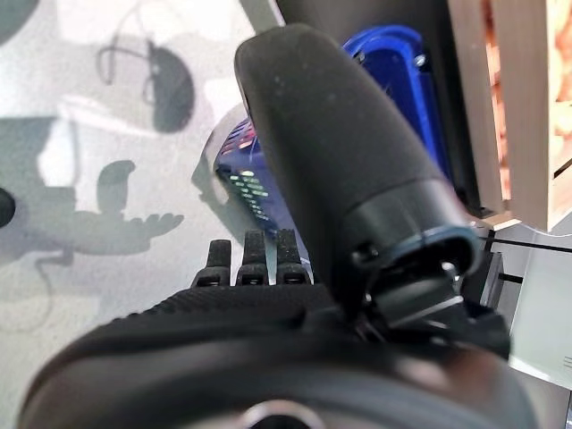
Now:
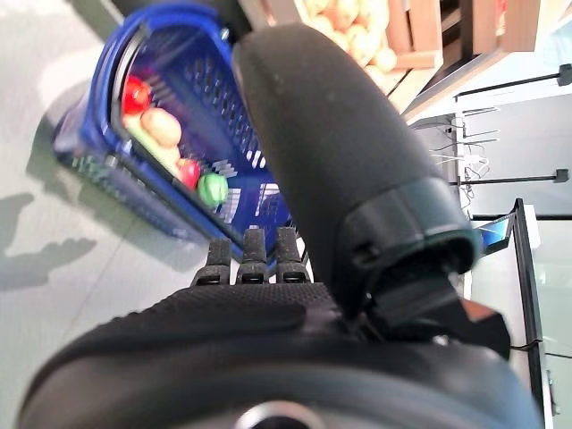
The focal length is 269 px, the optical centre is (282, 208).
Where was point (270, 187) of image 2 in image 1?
hidden
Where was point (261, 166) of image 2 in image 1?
hidden
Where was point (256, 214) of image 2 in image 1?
hidden
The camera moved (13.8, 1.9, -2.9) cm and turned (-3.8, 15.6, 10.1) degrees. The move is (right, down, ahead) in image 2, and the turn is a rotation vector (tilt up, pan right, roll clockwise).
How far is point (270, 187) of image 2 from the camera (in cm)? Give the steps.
Same point in image 1: hidden, so can't triangulate
Estimated depth ≈ 65.2 cm
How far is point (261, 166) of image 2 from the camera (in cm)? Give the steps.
Same point in image 1: hidden, so can't triangulate
Estimated depth ≈ 64.4 cm
